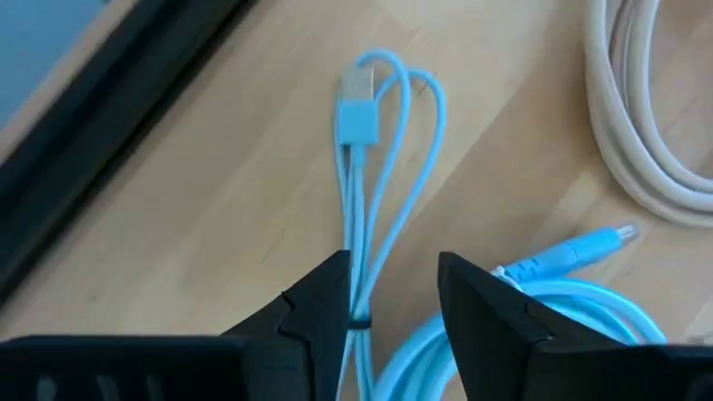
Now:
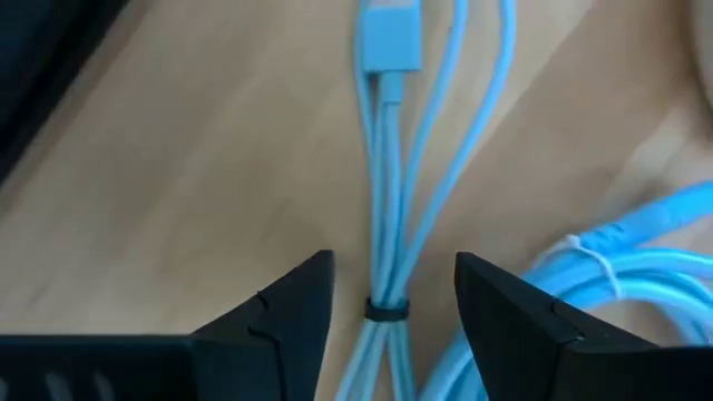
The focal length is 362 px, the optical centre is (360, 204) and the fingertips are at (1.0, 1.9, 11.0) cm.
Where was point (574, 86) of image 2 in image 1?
[501, 155]
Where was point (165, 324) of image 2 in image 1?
[184, 327]
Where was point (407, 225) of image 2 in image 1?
[369, 252]
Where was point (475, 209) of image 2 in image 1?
[422, 244]
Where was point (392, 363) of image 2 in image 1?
[357, 366]
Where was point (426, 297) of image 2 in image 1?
[382, 310]
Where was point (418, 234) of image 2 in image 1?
[378, 259]
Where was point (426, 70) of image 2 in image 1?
[382, 143]
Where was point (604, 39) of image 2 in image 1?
[523, 123]
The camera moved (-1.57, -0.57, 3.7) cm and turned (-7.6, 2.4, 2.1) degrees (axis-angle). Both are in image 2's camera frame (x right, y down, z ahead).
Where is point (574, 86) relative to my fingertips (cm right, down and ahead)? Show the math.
Same point in image 1: (501, 155)
Lens distortion: small
Without the rotation = (501, 155) rotated by (7.6, -2.4, -2.1) degrees = (485, 101)
Parallax in x = 485 - 574 = -89 px
Pixels from centre = 485 - 360 = 125 px
Depth = (focal length × move right - pixels from centre × move ahead) / parallax = (362 × (-1.57) - 125 × 3.7) / (-89) = (-568.34 - 462.5) / (-89) = -1030.84 / (-89) = 11.6 cm
Right of the camera = (x - centre x) × depth / focal length = (574 - 360) × 11.6 / 362 = 6.9 cm
Down from the camera = (y - centre y) × depth / focal length = (86 - 204) × 11.6 / 362 = -3.8 cm
Offset = (right, down, depth) - fingertips = (6.9, -3.8, 11.6) - (1.0, 1.9, 11.0) = (5.9, -5.7, 0.6) cm
Between the fingers? no
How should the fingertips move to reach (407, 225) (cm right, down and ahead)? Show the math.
Same point in image 1: (369, 252)
Lens distortion: small
Without the rotation = (369, 252) rotated by (7.6, -2.4, -2.1) degrees = (355, 204)
Parallax in x = 355 - 407 = -52 px
Pixels from centre = 355 - 360 = -5 px
Depth = (focal length × move right - pixels from centre × move ahead) / parallax = (362 × (-1.57) - (-5) × 3.7) / (-52) = (-568.34 - (-18.5)) / (-52) = -549.84 / (-52) = 10.6 cm
Right of the camera = (x - centre x) × depth / focal length = (407 - 360) × 10.6 / 362 = 1.4 cm
Down from the camera = (y - centre y) × depth / focal length = (225 - 204) × 10.6 / 362 = 0.6 cm
Offset = (right, down, depth) - fingertips = (1.4, 0.6, 10.6) - (1.0, 1.9, 11.0) = (0.4, -1.3, -0.4) cm
Between the fingers? maybe
